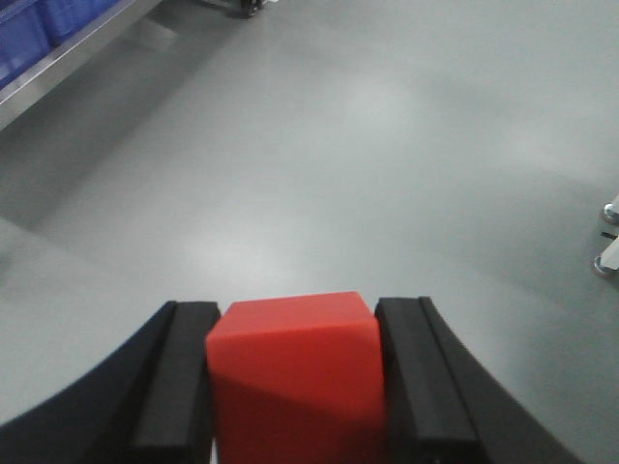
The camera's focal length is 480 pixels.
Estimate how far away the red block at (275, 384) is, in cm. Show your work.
True span ≈ 3.6 cm
Edges: (213, 390), (382, 376)
Span in pixels = √((382 - 213)² + (390 - 376)²) = 170 px
Distance from the camera = focal length · true span / span in pixels = 480 · 3.6 / 170 = 10.2 cm
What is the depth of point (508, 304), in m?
1.22
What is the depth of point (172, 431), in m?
0.08
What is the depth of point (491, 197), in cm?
142.4
